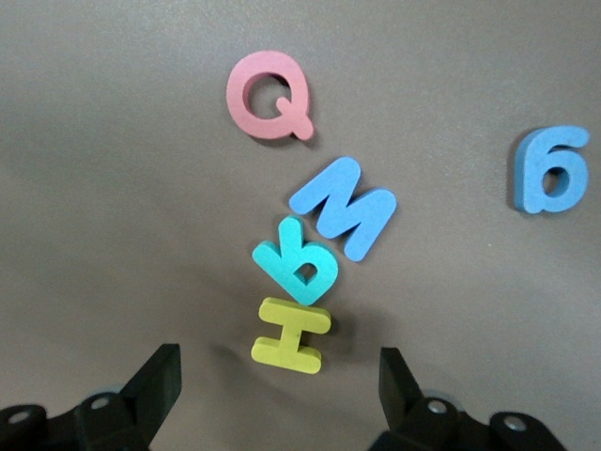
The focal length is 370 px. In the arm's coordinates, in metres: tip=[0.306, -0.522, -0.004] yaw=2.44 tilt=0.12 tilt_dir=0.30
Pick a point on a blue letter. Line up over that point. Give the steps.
Blue letter: pixel (370, 211)
Going straight down, the gripper lands at: (280, 367)
Error right in the picture ≈ 0.040 m
Error up in the picture ≈ 0.070 m
Picture right, in the arm's axes = (cos(yaw), sin(yaw)) = (cos(2.44), sin(2.44)) = (-0.764, 0.645)
Picture up, in the arm's axes = (-sin(yaw), cos(yaw)) = (-0.645, -0.764)
Move = error right * picture right + error up * picture up = 0.040 * (-0.764, 0.645) + 0.070 * (-0.645, -0.764) = (-0.076, -0.028) m
Target = tip + move = (0.306, -0.522) + (-0.076, -0.028) = (0.230, -0.550) m
Distance to move = sqrt((-0.076)^2 + (-0.028)^2) = 0.081 m
Lined up already (within 0.02 m)? 0.081 >= 0.02, so no
